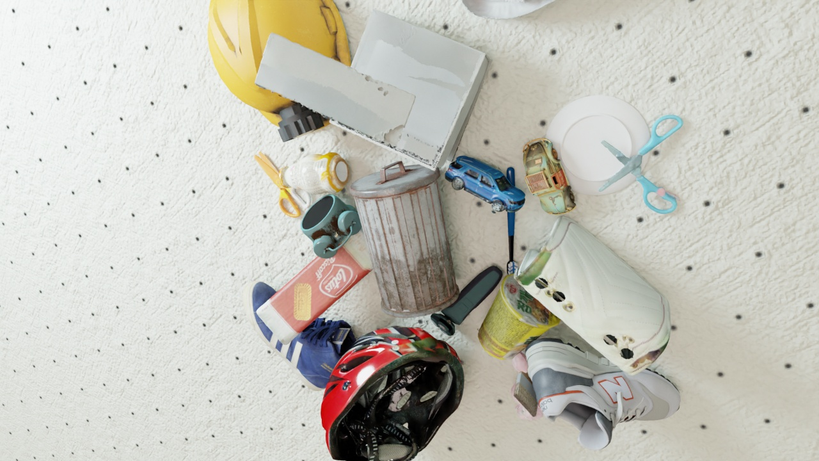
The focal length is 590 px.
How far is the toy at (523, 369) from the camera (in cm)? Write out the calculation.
Edge pixels: (513, 356), (531, 420)
True size across the line of sight ≈ 10.3 cm
Apparent size = √((531 - 513)² + (420 - 356)²) = 66 px
Depth = focal length · true size / apparent size = 590 · 10.3 / 66 = 92.1 cm
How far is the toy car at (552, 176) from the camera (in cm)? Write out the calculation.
Edge pixels: (531, 140), (560, 214)
True size across the line of sight ≈ 10.8 cm
Apparent size = √((560 - 531)² + (214 - 140)²) = 79 px
Depth = focal length · true size / apparent size = 590 · 10.8 / 79 = 80.7 cm
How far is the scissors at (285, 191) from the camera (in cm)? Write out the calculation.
Edge pixels: (261, 151), (295, 218)
True size across the line of sight ≈ 12.3 cm
Apparent size = √((295 - 261)² + (218 - 151)²) = 75 px
Depth = focal length · true size / apparent size = 590 · 12.3 / 75 = 96.8 cm
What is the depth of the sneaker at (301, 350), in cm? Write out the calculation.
Edge pixels: (248, 288), (346, 351)
True size across the line of sight ≈ 20.1 cm
Apparent size = √((346 - 248)² + (351 - 288)²) = 117 px
Depth = focal length · true size / apparent size = 590 · 20.1 / 117 = 101.4 cm
